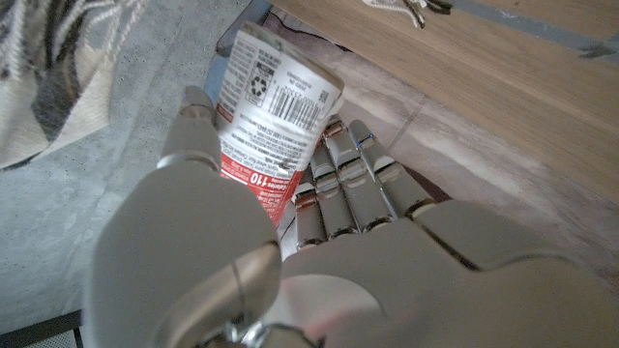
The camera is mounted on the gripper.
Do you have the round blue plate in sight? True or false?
False
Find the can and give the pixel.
(x=273, y=107)
